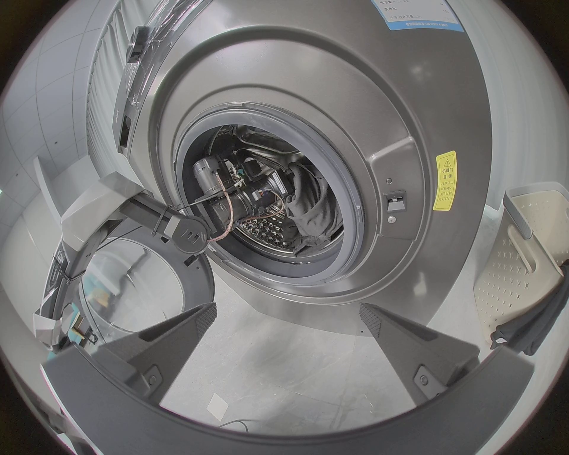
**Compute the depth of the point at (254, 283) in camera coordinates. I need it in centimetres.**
About 39.4 centimetres

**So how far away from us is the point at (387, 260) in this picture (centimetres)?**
About 17.7 centimetres

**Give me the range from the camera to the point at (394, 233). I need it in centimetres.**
About 14.9 centimetres

